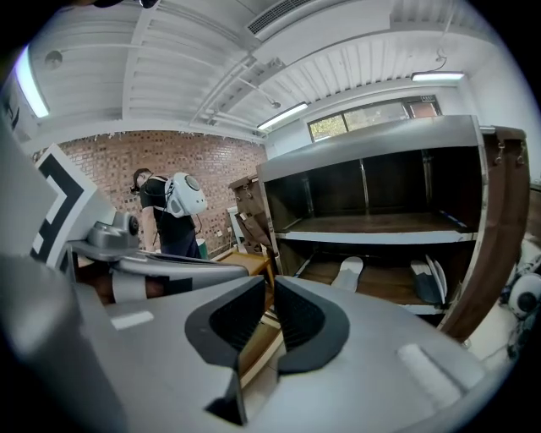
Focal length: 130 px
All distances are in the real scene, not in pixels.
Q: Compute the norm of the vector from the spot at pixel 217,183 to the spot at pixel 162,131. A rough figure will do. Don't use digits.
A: one hundred forty centimetres
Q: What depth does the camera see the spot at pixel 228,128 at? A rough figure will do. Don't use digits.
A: two hundred fifty-eight centimetres
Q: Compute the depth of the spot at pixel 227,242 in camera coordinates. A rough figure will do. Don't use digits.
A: two hundred fifty-five centimetres
